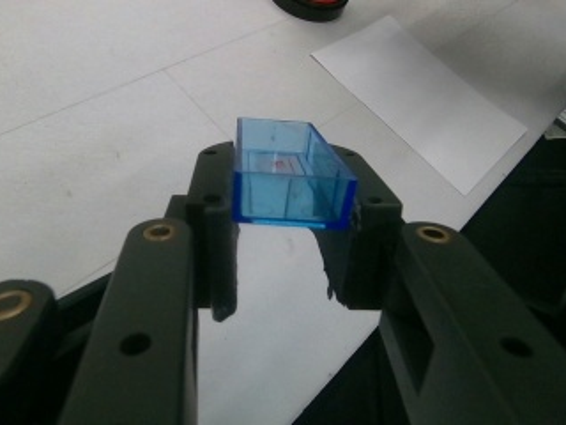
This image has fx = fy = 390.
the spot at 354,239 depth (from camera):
93 millimeters
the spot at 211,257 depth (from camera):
88 millimeters
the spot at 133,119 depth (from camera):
216 millimeters
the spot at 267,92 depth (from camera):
259 millimeters
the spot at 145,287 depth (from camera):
64 millimeters
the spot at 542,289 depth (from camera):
253 millimeters
